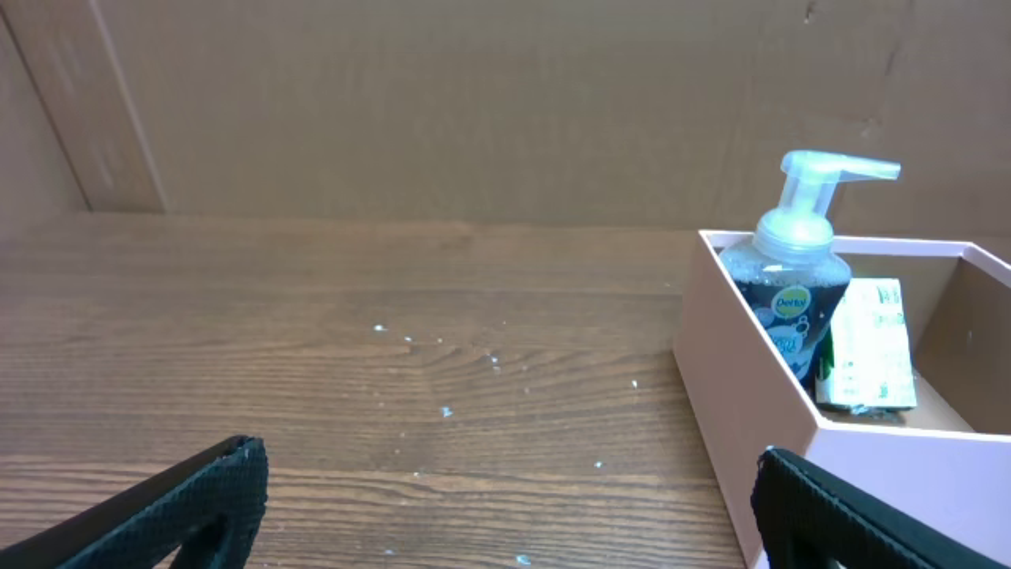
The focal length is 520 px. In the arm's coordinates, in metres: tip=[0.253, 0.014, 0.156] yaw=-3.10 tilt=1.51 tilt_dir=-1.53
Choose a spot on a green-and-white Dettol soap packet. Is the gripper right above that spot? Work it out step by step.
Green-and-white Dettol soap packet: pixel (864, 373)
Where the gripper would land: below the image
Offset right in the image ~ 0.239 m
Offset up in the image ~ 0.195 m
Image right, in the arm's axes = (cos(yaw), sin(yaw)) = (cos(-3.10), sin(-3.10)) = (-0.999, -0.042)
Image up, in the arm's axes = (-sin(yaw), cos(yaw)) = (0.042, -0.999)
Move = offset right * image right + offset up * image up = 0.239 * (-0.999, -0.042) + 0.195 * (0.042, -0.999) = (-0.231, -0.205) m
New position = tip + move = (0.253, 0.014) + (-0.231, -0.205) = (0.022, -0.191) m
Length of the move = sqrt((-0.231)**2 + (-0.205)**2) = 0.309 m
Lined up (within 0.02 m)? 0.309 >= 0.02, so no
